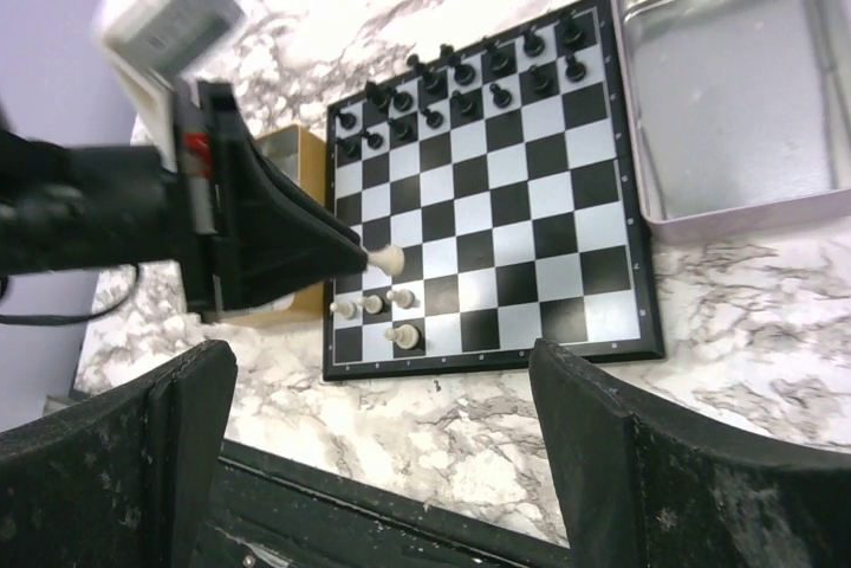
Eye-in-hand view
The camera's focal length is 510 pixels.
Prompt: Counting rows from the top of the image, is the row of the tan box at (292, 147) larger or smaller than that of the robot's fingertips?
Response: Smaller.

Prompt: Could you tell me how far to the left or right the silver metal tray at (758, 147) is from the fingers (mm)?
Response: 237 millimetres right.

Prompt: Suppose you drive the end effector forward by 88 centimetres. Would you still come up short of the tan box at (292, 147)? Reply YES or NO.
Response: NO.

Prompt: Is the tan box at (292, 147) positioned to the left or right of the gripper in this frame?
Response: Left.

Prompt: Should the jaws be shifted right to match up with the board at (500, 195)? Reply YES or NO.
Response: YES.

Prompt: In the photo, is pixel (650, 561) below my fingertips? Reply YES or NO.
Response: YES.

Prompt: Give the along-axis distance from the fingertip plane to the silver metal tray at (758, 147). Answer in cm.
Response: 19.6 centimetres.

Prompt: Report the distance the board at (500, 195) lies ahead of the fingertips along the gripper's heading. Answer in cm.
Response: 23.2 centimetres.

